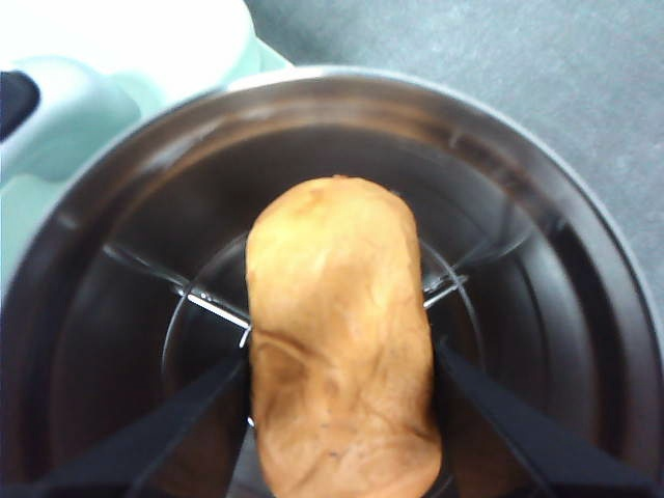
**Can you tell how far the point at 15,413 is from the camera?**
0.099 metres

**How far is the point at 365,199 to the point at 15,413?**
0.089 metres

**Distance of the point at 302,272 from the lens?**
0.103 metres

**Under 0.06 metres from the camera, the point at 39,256? Yes or no?**
No

